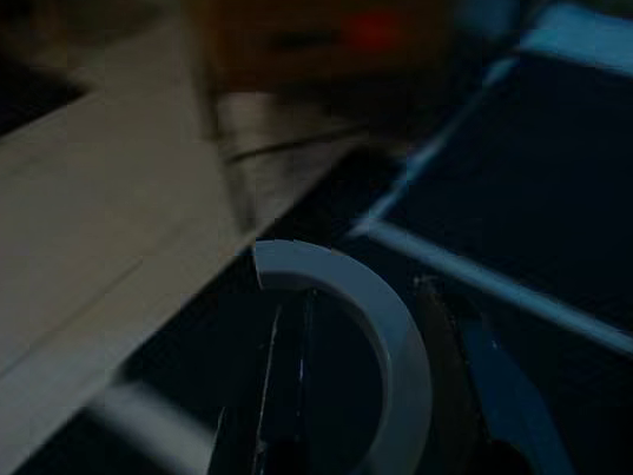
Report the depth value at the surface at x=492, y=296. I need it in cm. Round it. Estimated at 99cm.
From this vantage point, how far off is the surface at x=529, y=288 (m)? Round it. It's roughly 1.01m from the lens.
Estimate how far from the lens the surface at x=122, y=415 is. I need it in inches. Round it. It's 33in away.
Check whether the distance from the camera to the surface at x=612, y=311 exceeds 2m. No.
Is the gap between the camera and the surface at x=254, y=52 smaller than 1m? Yes.
